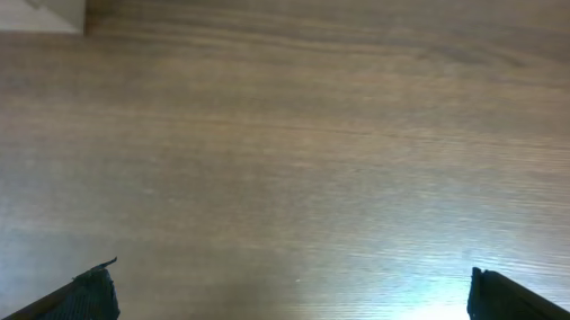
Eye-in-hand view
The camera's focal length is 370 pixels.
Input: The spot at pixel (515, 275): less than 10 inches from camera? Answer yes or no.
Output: No
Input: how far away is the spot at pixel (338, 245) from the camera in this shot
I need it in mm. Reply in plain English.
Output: The distance between the lens and the spot at pixel (338, 245) is 325 millimeters.
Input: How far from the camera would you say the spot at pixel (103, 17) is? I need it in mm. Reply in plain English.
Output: The spot at pixel (103, 17) sits 329 millimeters from the camera.
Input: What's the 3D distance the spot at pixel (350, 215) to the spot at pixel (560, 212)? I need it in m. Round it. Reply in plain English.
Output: The spot at pixel (560, 212) lies at a distance from the spot at pixel (350, 215) of about 0.20 meters.
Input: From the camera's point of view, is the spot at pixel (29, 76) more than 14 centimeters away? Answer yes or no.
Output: Yes
